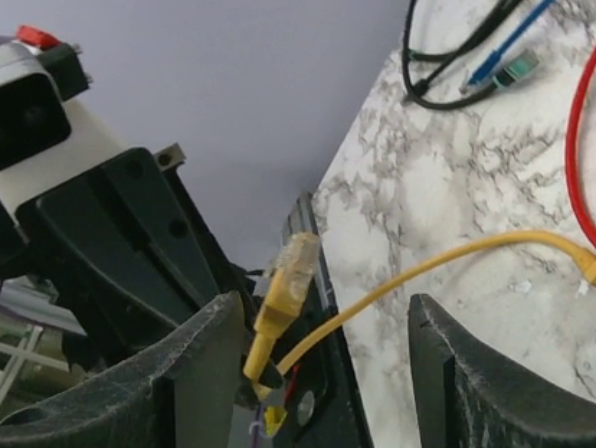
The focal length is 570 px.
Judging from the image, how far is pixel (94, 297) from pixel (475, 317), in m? 0.204 meters
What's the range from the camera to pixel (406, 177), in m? 0.488 meters
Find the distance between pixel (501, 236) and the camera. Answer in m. 0.320 meters
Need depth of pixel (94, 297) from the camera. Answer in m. 0.245 meters
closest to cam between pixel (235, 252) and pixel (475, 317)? pixel (475, 317)
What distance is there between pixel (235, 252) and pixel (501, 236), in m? 0.556 meters
